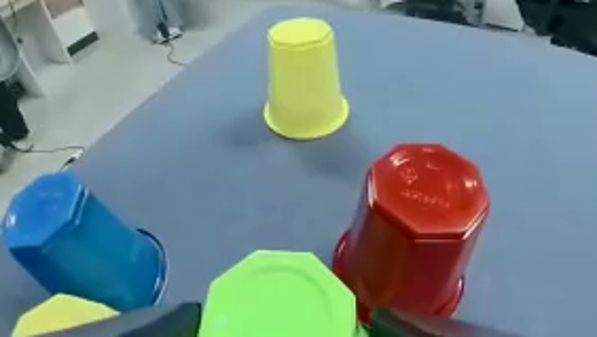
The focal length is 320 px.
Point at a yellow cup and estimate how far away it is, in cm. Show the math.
Pixel: (303, 109)
Edge pixels: (269, 78), (337, 78)
Span in pixels = 337 - 269 = 68 px
True span ≈ 5.2 cm
Distance from the camera = focal length · true span / span in pixels = 320 · 5.2 / 68 = 24.5 cm
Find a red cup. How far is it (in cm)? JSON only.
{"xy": [403, 255], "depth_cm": 11.5}
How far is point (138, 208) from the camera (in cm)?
22.4
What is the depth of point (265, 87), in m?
0.32
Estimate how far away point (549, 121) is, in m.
0.24
